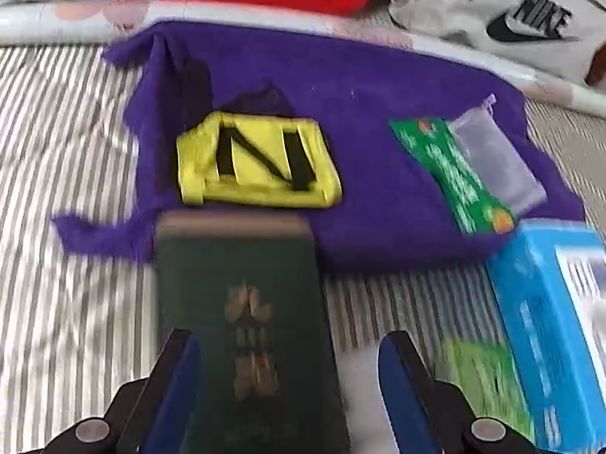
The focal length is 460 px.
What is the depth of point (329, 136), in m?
0.356
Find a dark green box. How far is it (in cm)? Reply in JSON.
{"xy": [245, 342], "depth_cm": 19.0}
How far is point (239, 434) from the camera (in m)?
0.168
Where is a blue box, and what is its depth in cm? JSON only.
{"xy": [568, 334], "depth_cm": 24.1}
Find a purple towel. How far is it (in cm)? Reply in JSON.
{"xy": [373, 94], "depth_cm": 40.0}
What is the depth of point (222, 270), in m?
0.207
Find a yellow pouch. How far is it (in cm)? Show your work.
Pixel: (256, 161)
Edges: (176, 156), (333, 162)
Size in the image = √((333 − 176)² + (162 − 156)²) = 157 px
Actual size ≈ 10.0 cm
Depth = focal length × actual size / size in the image = 460 × 10.0 / 157 = 29.3 cm
